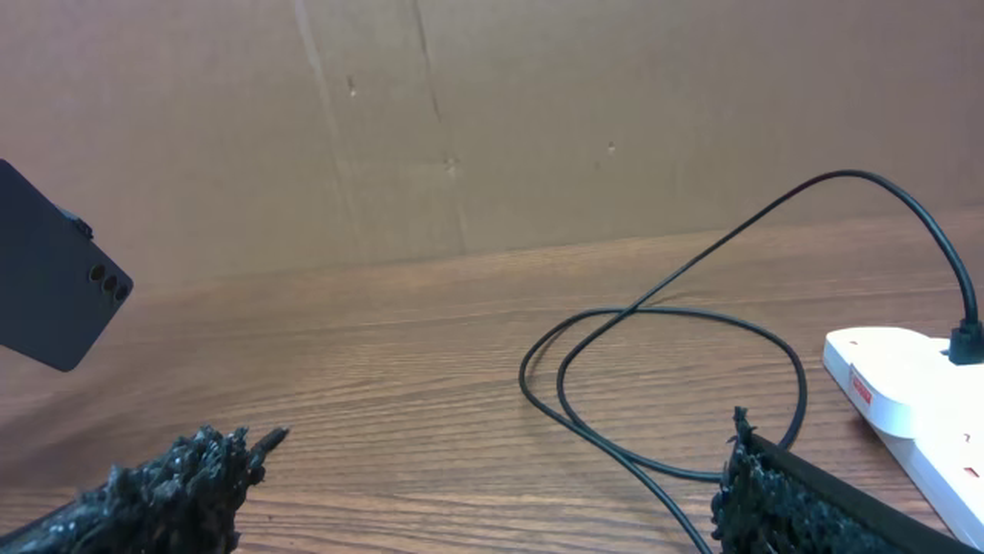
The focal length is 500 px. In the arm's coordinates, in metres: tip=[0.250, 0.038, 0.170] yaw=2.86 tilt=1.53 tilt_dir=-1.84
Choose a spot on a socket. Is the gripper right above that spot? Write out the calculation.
Socket: pixel (907, 391)
Spot straight below the gripper: below the image
Offset right in the image ≈ 0.197 m
Offset up in the image ≈ 0.135 m
Image right, in the arm's axes = (cos(yaw), sin(yaw)) = (cos(2.86), sin(2.86)) = (-0.961, 0.278)
Image up, in the arm's axes = (-sin(yaw), cos(yaw)) = (-0.278, -0.961)
Move = offset right · image right + offset up · image up = 0.197 · (-0.961, 0.278) + 0.135 · (-0.278, -0.961) = (-0.227, -0.075) m
Goal = tip + move = (0.250, 0.038) + (-0.227, -0.075) = (0.023, -0.037) m
Length of the move = √((-0.227)² + (-0.075)²) = 0.239 m
Lined up (within 0.02 m)? 0.239 ≥ 0.02, so no
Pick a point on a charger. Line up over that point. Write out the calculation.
Charger: pixel (966, 343)
Spot straight below the gripper: below the image
Offset right in the image ≈ 0.229 m
Offset up in the image ≈ 0.145 m
Image right, in the arm's axes = (cos(yaw), sin(yaw)) = (cos(2.86), sin(2.86)) = (-0.961, 0.278)
Image up, in the arm's axes = (-sin(yaw), cos(yaw)) = (-0.278, -0.961)
Move = offset right · image right + offset up · image up = 0.229 · (-0.961, 0.278) + 0.145 · (-0.278, -0.961) = (-0.260, -0.076) m
Goal = tip + move = (0.250, 0.038) + (-0.260, -0.076) = (-0.010, -0.038) m
Length of the move = √((-0.260)² + (-0.076)²) = 0.271 m
Lined up before the move (within 0.02 m)? 0.271 ≥ 0.02, so no
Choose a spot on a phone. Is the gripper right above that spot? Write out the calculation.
Phone: pixel (56, 293)
Spot straight below the gripper: below the image
Offset right in the image ≈ -0.277 m
Offset up in the image ≈ 0.194 m
Image right, in the arm's axes = (cos(yaw), sin(yaw)) = (cos(2.86), sin(2.86)) = (-0.961, 0.278)
Image up, in the arm's axes = (-sin(yaw), cos(yaw)) = (-0.278, -0.961)
Move = offset right · image right + offset up · image up = -0.277 · (-0.961, 0.278) + 0.194 · (-0.278, -0.961) = (0.212, -0.263) m
Goal = tip + move = (0.250, 0.038) + (0.212, -0.263) = (0.462, -0.225) m
Length of the move = √(0.212² + (-0.263)²) = 0.338 m
Lined up (within 0.02 m)? 0.338 ≥ 0.02, so no
